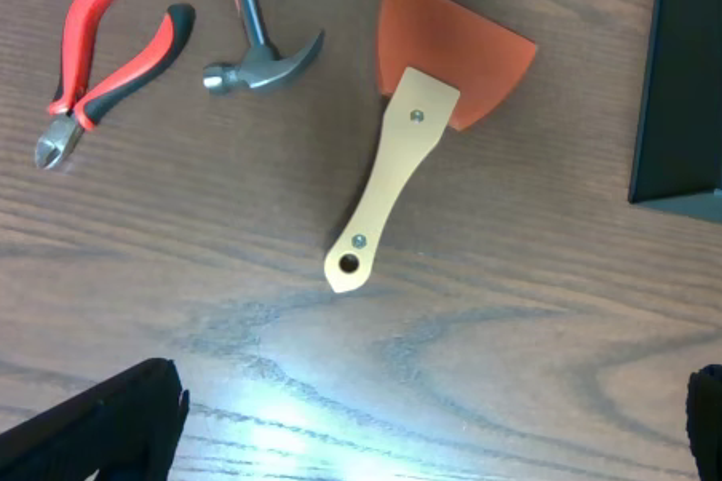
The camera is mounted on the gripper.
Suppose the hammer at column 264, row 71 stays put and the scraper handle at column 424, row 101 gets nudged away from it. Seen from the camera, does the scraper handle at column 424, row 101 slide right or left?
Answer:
Right.
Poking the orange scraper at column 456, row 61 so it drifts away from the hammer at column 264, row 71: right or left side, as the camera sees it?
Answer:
Left.
